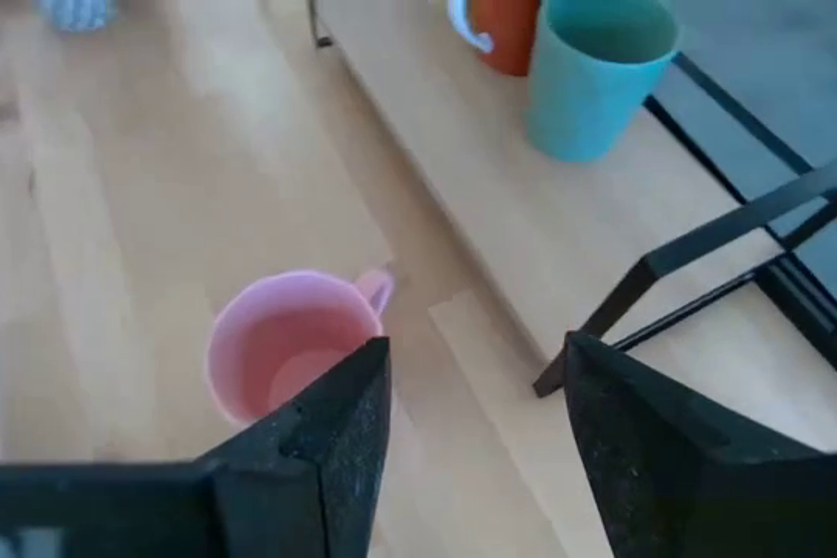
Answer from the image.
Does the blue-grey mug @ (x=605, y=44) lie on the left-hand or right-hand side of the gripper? right
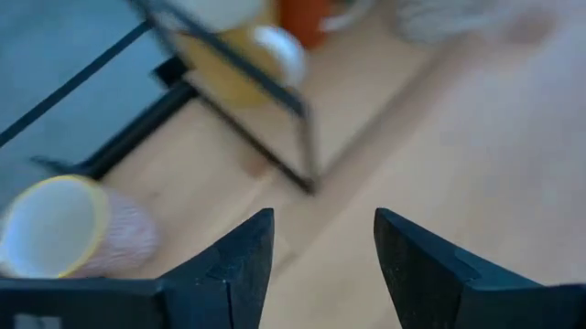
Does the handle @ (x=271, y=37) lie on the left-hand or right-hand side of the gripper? left
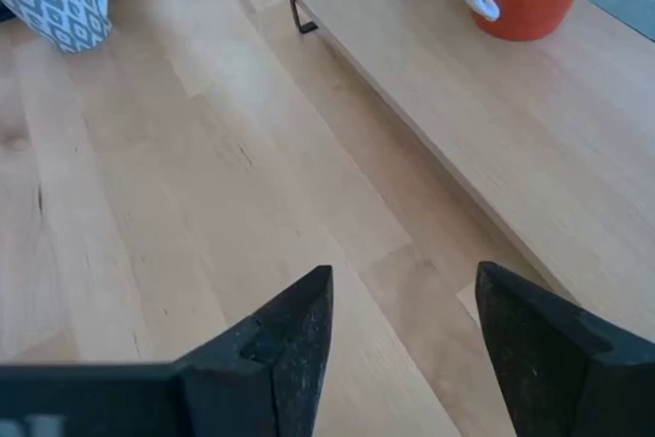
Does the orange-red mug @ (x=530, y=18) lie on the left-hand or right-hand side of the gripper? right
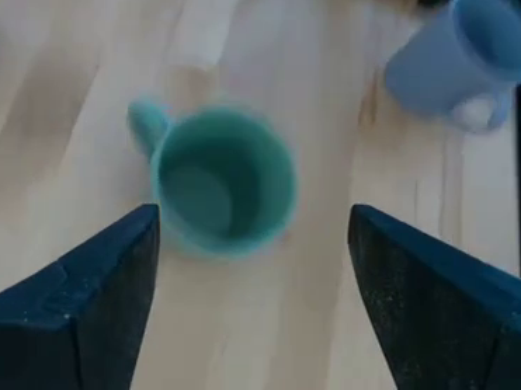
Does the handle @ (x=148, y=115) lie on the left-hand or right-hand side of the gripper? left
